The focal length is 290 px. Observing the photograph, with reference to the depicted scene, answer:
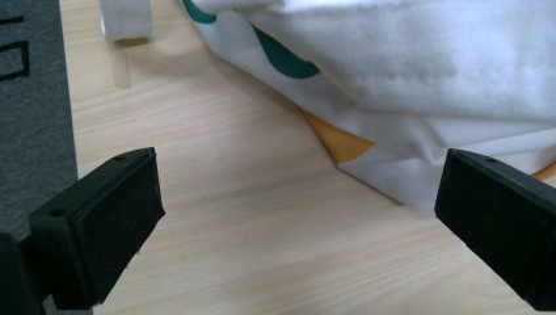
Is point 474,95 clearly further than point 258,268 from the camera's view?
No

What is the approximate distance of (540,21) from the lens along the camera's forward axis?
0.254 feet

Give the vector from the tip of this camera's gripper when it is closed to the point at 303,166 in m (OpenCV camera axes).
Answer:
(0.005, 0.003, 0.052)

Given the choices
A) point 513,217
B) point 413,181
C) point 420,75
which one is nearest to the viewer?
point 513,217

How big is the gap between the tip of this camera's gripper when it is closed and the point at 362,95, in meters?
0.033

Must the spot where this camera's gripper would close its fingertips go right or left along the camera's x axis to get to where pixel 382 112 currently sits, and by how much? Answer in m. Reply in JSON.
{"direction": "right", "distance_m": 0.035}

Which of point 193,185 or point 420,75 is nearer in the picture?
point 420,75

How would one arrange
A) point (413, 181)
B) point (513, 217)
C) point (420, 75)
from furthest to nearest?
1. point (413, 181)
2. point (420, 75)
3. point (513, 217)

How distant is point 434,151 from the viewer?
11.7 centimetres

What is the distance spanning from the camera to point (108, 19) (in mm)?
143

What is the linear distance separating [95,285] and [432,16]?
0.357ft

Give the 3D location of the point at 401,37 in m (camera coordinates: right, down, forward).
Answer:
(0.036, -0.035, 0.083)

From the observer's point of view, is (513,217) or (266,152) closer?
(513,217)

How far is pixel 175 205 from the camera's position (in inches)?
6.15

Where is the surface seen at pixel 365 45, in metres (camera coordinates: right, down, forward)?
(0.026, -0.034, 0.085)

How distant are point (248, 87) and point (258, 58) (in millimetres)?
30

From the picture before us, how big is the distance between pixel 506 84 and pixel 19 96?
3.848 feet

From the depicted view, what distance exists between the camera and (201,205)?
15.7 centimetres

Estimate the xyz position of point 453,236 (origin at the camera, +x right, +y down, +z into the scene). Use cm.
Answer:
(9.7, 4.4, 15.6)

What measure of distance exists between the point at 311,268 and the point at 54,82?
41.43 inches

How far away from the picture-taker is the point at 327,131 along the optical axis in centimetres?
15.5

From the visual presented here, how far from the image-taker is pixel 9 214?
0.787 m

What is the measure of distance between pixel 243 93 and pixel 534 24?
5.17 inches

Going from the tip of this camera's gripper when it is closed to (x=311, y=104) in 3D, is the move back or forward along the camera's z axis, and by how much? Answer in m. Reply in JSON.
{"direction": "forward", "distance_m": 0.030}

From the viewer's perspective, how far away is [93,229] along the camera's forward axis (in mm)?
61

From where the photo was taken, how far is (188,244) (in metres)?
0.152

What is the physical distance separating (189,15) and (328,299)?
0.189m
